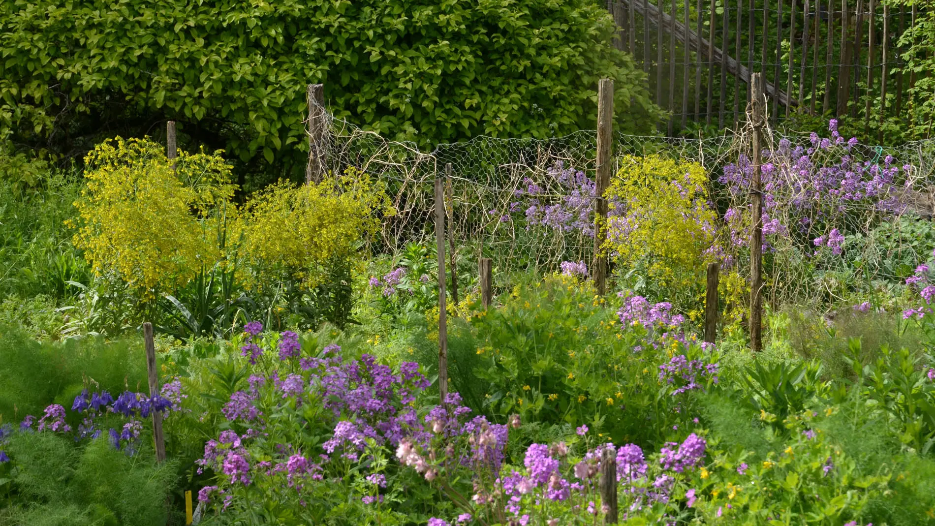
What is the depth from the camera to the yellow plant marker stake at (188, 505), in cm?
566.0
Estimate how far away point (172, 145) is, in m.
14.19
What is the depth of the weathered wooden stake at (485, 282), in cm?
826.6
